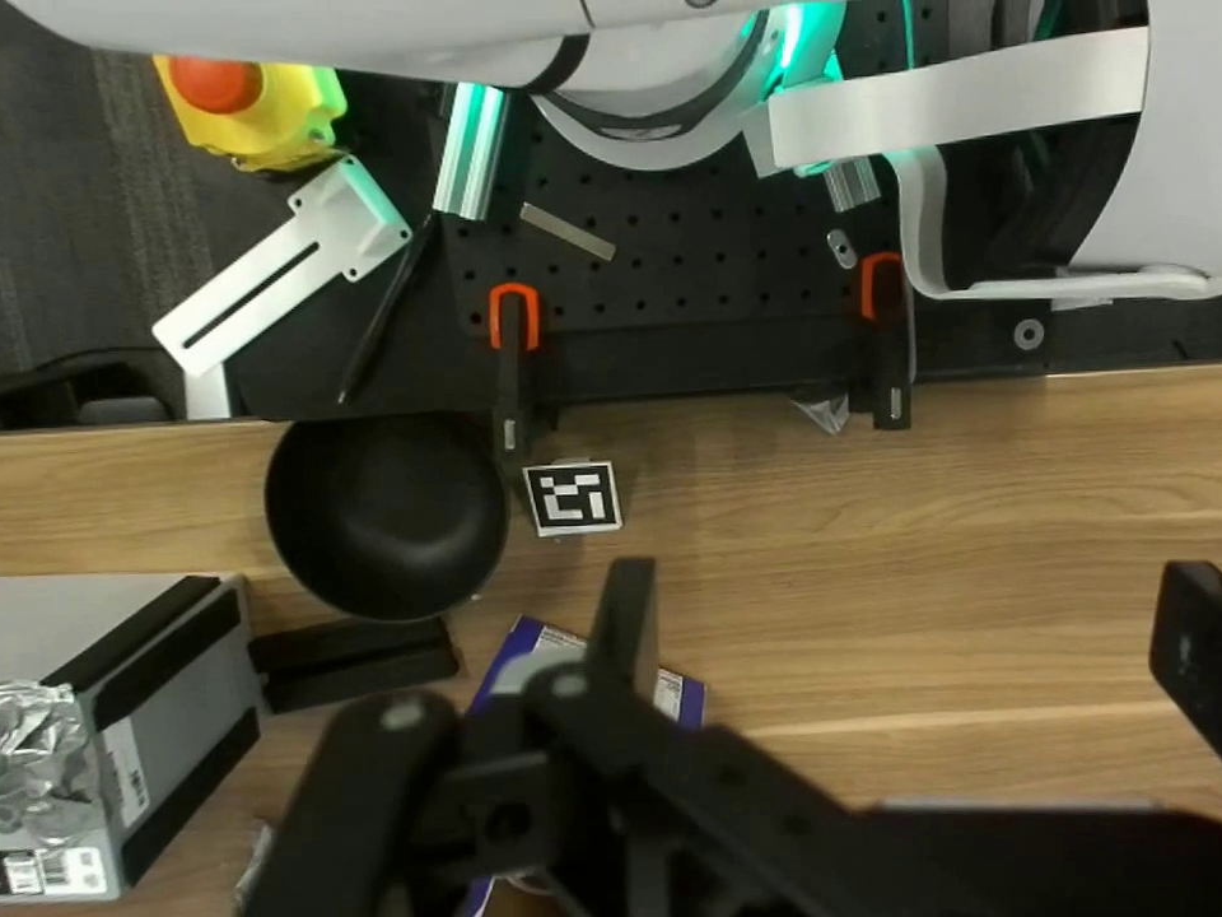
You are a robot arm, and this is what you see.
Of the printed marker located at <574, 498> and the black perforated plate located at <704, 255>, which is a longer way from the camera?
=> The printed marker.
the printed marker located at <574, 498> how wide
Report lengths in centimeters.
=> 6.6 centimeters.
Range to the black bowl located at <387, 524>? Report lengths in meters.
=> 0.729 meters.
